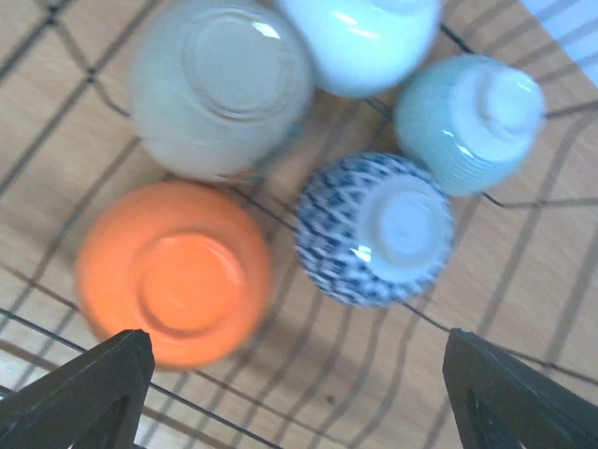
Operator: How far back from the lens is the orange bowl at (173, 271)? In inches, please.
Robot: ~7.2 inches.
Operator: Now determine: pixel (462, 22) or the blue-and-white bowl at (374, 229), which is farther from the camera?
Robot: Pixel (462, 22).
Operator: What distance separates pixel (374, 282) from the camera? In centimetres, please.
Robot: ~23.6 centimetres.
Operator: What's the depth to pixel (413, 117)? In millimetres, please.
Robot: ~271 millimetres.
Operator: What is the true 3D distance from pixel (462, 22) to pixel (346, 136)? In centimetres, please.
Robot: ~16.9 centimetres.
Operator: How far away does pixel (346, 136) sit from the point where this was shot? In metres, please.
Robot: ~0.298 metres.
